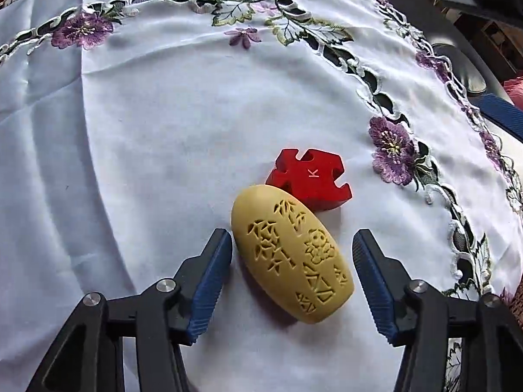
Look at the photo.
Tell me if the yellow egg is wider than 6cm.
No.
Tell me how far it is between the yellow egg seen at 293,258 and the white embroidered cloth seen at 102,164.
11.3cm.
